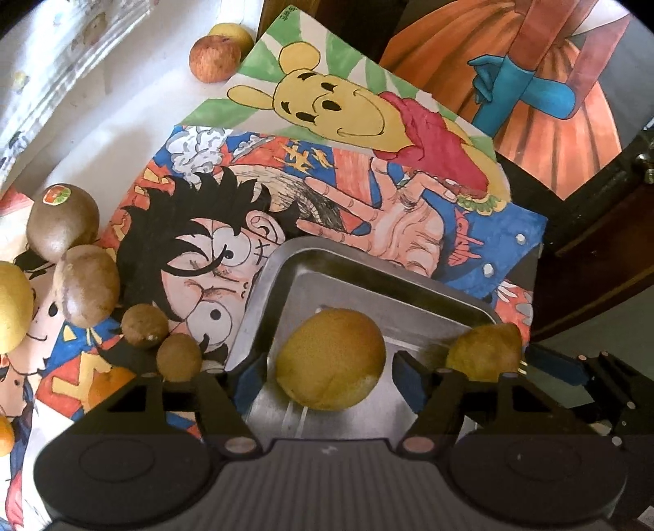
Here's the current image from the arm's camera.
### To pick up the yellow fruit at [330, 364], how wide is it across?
Around 0.050 m.

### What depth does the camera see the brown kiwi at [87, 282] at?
Around 0.129 m.

